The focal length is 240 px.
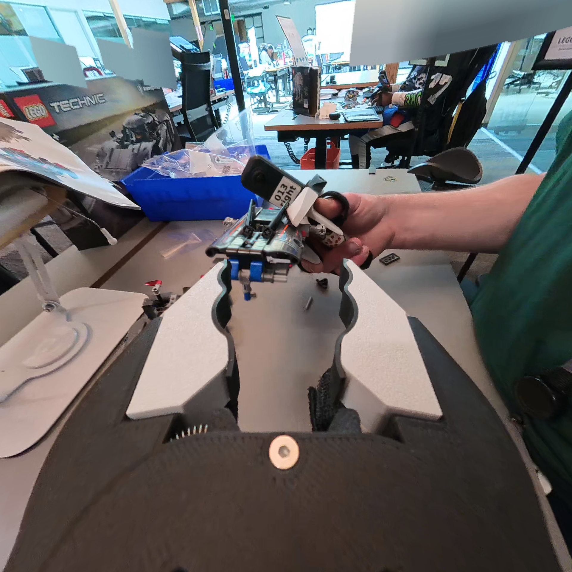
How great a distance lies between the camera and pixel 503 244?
29.6 cm

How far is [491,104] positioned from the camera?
3136 mm

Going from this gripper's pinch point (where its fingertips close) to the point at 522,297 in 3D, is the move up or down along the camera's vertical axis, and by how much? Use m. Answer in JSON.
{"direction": "down", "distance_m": 0.026}

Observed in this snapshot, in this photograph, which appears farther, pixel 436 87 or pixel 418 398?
pixel 436 87

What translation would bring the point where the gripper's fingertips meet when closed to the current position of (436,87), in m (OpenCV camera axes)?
(0.937, -1.223, 1.348)

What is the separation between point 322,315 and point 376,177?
20.03 inches

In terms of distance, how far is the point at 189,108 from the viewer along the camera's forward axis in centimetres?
202.2

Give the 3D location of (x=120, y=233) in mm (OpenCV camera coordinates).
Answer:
(-373, -119, 542)

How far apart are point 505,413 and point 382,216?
24.0 centimetres

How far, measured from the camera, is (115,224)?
0.528 m

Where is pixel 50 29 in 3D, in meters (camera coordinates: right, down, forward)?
(-4.328, -4.700, 4.405)

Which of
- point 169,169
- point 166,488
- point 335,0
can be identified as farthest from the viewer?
point 335,0

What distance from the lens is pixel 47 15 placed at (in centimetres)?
433.8

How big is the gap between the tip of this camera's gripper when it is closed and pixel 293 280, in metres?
0.240

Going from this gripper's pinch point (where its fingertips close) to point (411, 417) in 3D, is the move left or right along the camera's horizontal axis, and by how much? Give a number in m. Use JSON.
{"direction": "right", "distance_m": 0.031}

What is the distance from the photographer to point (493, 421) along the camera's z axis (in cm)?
5.8

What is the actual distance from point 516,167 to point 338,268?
3195 mm

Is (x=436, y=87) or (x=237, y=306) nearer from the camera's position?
(x=237, y=306)

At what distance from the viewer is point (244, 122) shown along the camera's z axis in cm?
57.0

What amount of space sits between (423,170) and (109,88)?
644 millimetres

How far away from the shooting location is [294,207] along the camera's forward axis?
210 mm

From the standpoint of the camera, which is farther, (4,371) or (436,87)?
(436,87)

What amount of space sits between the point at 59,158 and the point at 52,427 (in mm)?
360

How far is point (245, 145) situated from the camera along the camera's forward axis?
0.587 meters

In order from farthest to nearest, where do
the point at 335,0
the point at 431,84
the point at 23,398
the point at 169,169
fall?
the point at 335,0
the point at 431,84
the point at 169,169
the point at 23,398

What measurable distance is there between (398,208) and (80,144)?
56.7 cm

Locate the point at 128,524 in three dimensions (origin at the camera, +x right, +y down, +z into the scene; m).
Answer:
(-0.026, 0.040, 0.040)
